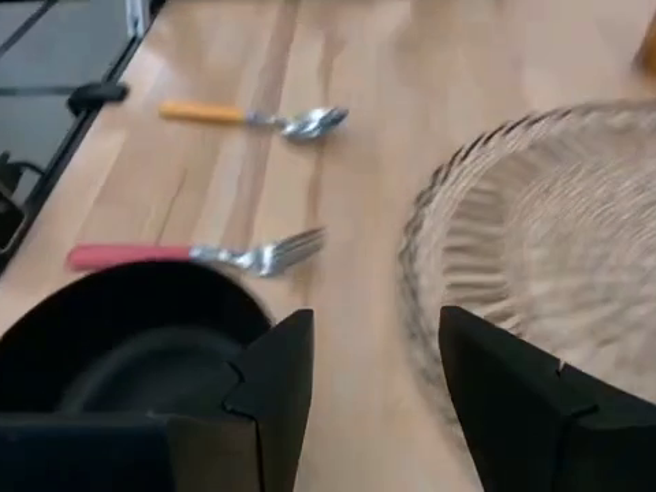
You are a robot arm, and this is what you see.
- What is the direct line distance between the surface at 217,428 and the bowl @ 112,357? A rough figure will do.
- About 267 millimetres.
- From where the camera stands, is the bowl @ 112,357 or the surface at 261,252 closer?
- The bowl @ 112,357.
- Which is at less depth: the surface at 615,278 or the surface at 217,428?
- The surface at 217,428.
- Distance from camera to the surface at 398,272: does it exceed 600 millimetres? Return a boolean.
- False
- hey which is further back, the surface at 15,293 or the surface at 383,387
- The surface at 15,293.
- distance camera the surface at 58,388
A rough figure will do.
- About 255 millimetres.
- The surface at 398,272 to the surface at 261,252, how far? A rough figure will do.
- About 98 millimetres.
